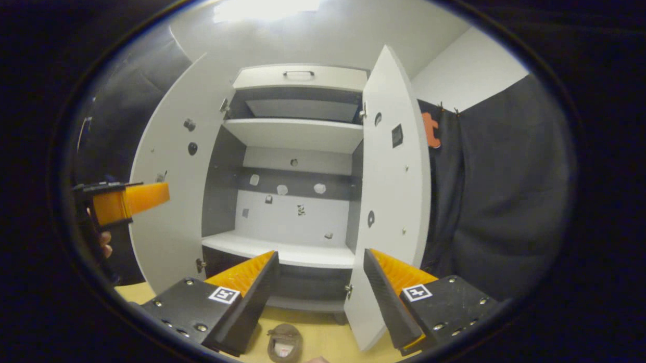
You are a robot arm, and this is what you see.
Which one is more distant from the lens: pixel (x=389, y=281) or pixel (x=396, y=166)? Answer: pixel (x=396, y=166)
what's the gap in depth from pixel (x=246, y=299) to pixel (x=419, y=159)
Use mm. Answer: 118
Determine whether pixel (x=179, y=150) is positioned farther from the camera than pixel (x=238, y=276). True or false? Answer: true
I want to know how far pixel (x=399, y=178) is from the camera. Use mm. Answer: 231
